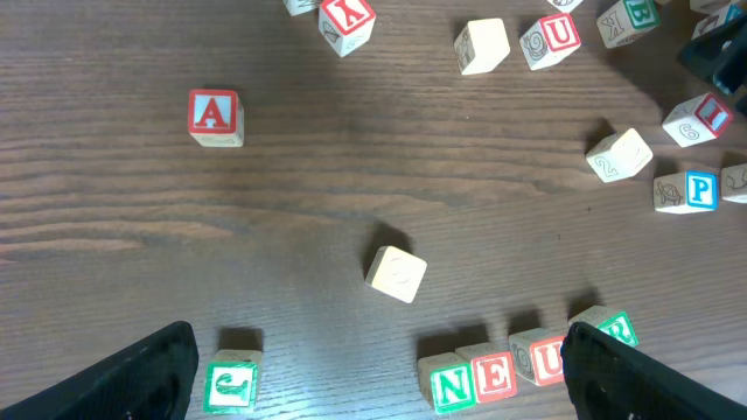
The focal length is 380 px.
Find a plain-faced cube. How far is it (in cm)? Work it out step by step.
Location: (481, 44)
Opposite edges: (456, 51), (506, 40)
Size in the image = √((506 - 456)² + (51 - 40)²) = 51 px
True size ≈ 3.9 cm
Distance = focal length · true size / size in the image = 380 · 3.9 / 51 = 29.1 cm
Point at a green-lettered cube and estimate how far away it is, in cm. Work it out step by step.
Location: (235, 368)
Opposite edges: (207, 379), (258, 385)
Size in the image = √((258 - 207)² + (385 - 379)²) = 51 px
True size ≈ 3.0 cm
Distance = focal length · true size / size in the image = 380 · 3.0 / 51 = 22.4 cm
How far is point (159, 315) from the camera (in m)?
0.25
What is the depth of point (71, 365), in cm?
24.1
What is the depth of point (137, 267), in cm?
25.4
